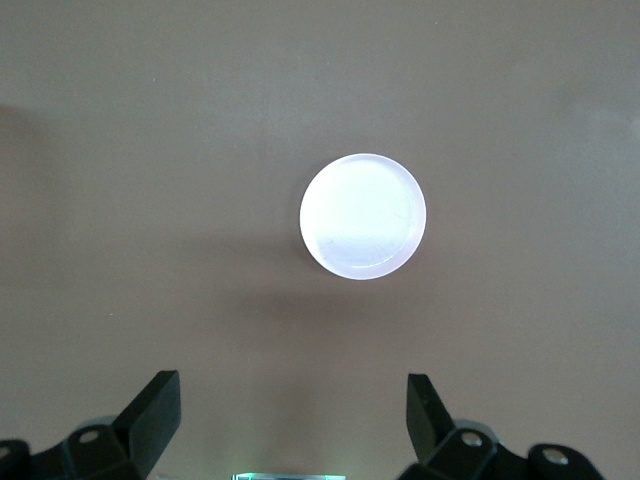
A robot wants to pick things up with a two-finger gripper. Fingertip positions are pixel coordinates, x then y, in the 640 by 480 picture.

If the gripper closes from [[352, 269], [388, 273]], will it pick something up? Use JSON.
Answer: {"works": false, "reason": "finger_hits_object"}

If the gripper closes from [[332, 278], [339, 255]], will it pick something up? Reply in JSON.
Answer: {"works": true}

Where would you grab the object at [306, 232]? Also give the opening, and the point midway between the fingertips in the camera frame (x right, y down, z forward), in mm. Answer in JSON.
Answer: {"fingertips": [[397, 220], [432, 230]], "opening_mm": 58, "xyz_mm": [140, -24, 584]}

